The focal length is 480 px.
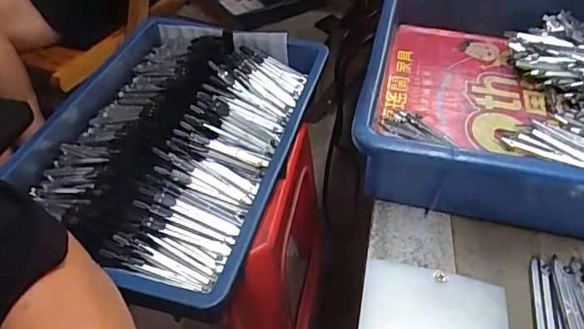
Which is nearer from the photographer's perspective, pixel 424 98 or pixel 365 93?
pixel 365 93

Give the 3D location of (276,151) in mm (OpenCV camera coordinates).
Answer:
(-18, -15, 565)

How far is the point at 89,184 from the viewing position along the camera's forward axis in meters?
0.50

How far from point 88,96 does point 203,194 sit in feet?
0.81

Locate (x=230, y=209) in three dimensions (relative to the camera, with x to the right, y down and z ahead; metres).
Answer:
(-0.065, 0.048, 0.513)

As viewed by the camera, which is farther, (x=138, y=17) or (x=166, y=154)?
(x=138, y=17)

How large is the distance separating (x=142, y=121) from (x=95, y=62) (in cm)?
55.0

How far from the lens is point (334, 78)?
1.10 meters

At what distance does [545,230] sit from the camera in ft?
1.13

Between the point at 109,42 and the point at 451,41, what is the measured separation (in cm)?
76.4

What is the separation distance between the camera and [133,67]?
67.0 cm

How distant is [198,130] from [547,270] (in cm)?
37.3

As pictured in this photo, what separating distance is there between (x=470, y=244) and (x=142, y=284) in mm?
279

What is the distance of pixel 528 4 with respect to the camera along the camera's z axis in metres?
0.50

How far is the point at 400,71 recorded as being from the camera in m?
0.47

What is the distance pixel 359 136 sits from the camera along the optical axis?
12.43 inches

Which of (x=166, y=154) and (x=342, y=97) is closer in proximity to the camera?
(x=166, y=154)

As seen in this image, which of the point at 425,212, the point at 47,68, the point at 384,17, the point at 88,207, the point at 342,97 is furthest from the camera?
the point at 342,97

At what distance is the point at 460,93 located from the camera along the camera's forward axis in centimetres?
44.7

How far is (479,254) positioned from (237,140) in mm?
307

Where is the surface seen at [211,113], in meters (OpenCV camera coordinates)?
(-0.092, -0.058, 0.548)

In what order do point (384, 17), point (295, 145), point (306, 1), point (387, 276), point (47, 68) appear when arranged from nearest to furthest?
point (387, 276)
point (384, 17)
point (295, 145)
point (47, 68)
point (306, 1)

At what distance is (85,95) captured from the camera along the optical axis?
0.64 metres
